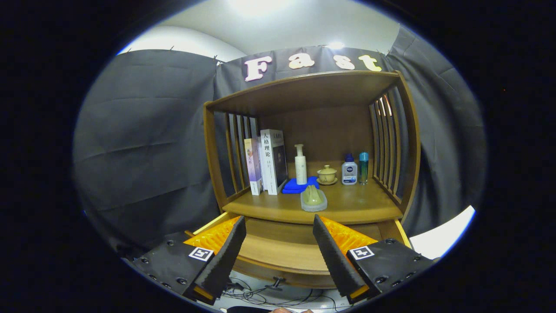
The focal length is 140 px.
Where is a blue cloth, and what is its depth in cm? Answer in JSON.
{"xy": [296, 187], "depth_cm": 50.4}
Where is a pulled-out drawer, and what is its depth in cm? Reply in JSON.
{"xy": [278, 252], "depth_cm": 30.8}
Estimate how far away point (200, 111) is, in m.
0.929
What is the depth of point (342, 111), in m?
0.544
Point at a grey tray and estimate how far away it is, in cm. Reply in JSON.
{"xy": [313, 200], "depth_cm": 35.3}
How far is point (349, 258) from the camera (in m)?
0.061
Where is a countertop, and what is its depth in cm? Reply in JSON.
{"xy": [361, 208], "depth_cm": 31.9}
